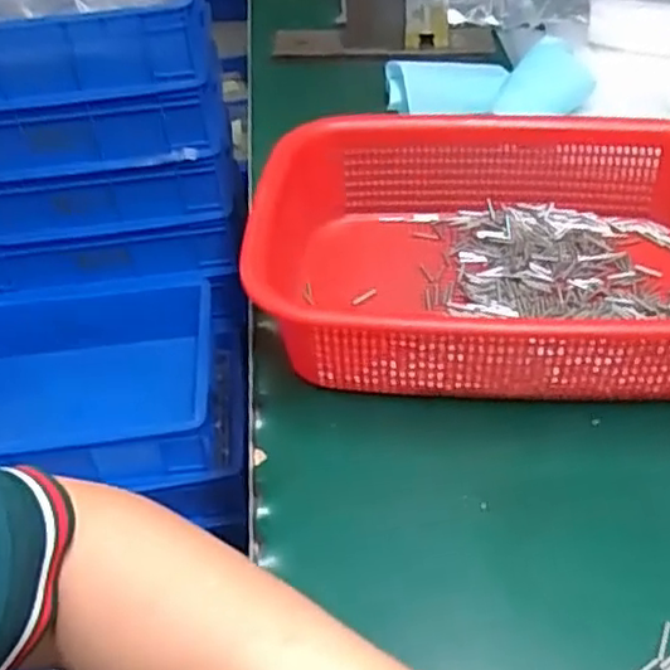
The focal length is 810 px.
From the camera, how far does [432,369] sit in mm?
423

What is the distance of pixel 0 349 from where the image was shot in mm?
1235

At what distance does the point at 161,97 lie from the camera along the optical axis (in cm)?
106.4

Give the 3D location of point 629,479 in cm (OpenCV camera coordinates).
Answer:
(14.6, 7.1, 39.9)

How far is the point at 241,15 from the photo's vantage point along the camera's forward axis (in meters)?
2.711

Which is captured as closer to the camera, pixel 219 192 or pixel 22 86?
pixel 22 86

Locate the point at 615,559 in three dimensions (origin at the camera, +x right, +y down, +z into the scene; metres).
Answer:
(0.127, 0.102, 0.367)

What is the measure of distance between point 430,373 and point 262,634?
0.580ft

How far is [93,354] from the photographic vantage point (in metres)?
1.255

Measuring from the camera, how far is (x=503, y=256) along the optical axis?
51.5cm

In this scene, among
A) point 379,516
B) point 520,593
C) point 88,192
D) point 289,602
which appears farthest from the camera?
point 88,192

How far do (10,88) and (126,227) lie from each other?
244 millimetres

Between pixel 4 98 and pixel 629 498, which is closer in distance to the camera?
pixel 629 498

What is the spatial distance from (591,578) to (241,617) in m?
0.161

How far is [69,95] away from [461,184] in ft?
2.271

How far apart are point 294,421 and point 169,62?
74.0 centimetres

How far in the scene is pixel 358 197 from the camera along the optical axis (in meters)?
0.559

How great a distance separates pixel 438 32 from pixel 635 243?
0.340 meters

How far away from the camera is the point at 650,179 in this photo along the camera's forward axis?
0.524 metres

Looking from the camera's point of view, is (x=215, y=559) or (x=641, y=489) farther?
(x=641, y=489)

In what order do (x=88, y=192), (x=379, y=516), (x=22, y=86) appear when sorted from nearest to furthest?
(x=379, y=516) < (x=22, y=86) < (x=88, y=192)

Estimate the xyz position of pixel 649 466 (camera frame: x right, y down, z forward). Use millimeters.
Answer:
(157, 65, 402)

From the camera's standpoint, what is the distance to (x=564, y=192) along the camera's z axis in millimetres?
544
